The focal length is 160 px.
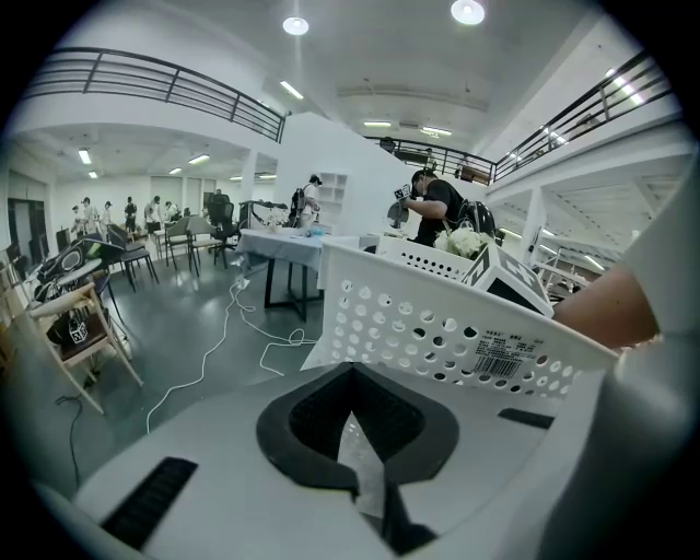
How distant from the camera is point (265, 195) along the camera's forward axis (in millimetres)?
3872

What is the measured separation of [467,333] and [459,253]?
17.89 inches

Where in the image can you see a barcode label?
(512, 352)

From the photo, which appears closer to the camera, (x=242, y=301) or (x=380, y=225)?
(x=242, y=301)

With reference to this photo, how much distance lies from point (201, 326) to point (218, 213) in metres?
2.276

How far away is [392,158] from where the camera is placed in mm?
2905

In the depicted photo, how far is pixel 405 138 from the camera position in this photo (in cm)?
376.7

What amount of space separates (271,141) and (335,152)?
6.107 feet

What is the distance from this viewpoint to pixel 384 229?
3.310 meters

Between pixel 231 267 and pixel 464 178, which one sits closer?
pixel 231 267

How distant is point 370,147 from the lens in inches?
114.22

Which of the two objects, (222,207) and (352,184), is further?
(352,184)

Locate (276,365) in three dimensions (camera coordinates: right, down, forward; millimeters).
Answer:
(-503, 565, 1009)

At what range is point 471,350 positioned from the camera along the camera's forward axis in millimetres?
98

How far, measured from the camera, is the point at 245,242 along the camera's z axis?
1.176 meters

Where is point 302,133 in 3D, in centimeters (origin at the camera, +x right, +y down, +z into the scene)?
(-112.9, -356.5, 306.7)

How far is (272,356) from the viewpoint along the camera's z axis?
42.33 inches

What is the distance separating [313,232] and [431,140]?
494.7 centimetres
